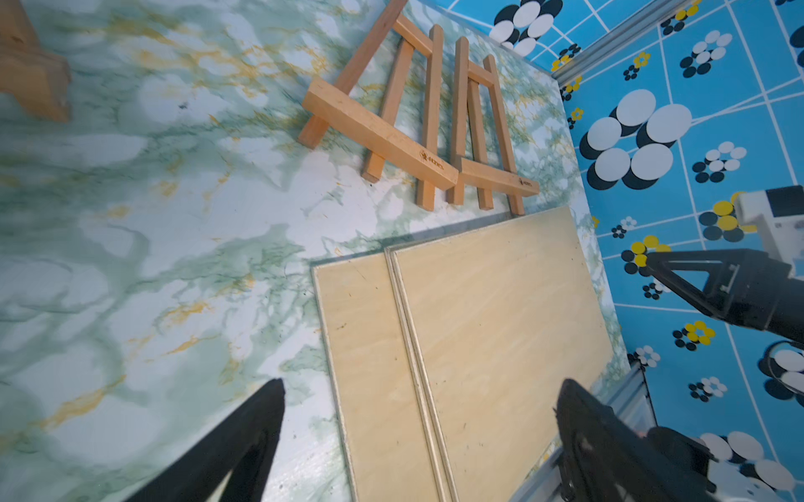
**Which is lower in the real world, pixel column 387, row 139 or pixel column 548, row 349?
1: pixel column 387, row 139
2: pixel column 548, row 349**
2

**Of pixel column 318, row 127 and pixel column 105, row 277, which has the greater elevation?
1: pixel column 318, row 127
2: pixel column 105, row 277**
1

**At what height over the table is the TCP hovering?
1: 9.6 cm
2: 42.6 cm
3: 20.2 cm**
3

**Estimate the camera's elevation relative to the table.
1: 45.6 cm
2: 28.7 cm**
2

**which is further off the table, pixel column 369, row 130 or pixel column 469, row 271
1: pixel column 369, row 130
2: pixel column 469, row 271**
1

